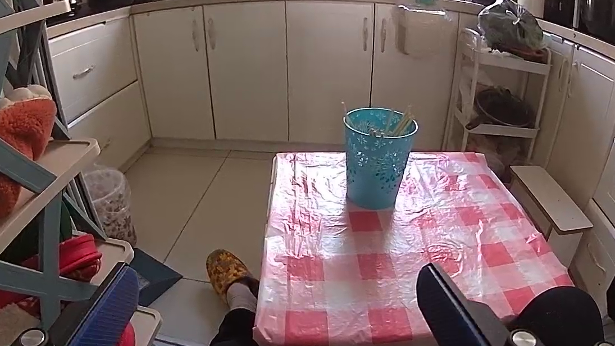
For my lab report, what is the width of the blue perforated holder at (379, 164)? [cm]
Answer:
11.4 centimetres.
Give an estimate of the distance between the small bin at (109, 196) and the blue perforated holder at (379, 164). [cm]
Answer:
82.6 centimetres.
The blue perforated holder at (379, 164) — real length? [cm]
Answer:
19.8 centimetres.
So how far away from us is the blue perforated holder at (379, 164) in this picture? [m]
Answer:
0.574 metres.
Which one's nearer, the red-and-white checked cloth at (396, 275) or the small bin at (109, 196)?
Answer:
The red-and-white checked cloth.
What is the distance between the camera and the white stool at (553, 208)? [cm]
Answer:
81.9 centimetres.
